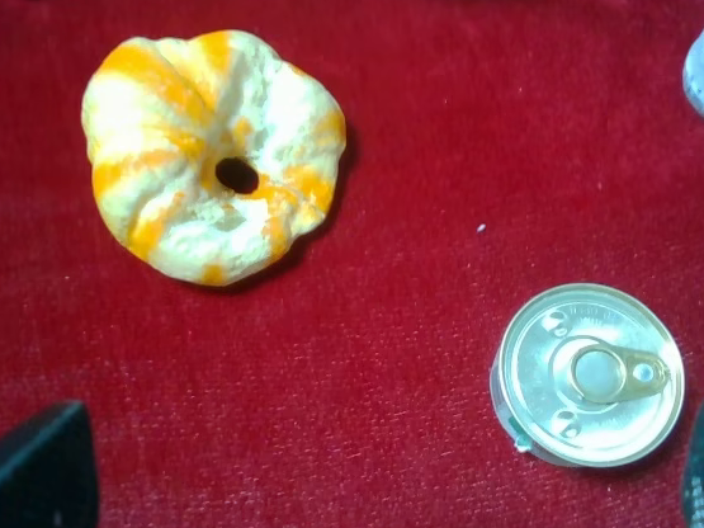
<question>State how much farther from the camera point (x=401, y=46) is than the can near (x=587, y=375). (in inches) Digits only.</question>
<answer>3.5</answer>
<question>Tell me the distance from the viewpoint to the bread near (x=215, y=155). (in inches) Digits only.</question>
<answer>12.3</answer>
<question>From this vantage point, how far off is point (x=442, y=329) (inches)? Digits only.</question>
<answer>12.4</answer>
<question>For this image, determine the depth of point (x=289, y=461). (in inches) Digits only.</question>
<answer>11.7</answer>
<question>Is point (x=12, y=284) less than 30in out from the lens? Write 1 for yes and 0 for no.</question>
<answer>1</answer>
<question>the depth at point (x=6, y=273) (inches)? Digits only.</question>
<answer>12.8</answer>
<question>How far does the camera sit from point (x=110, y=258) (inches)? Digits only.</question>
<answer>12.9</answer>
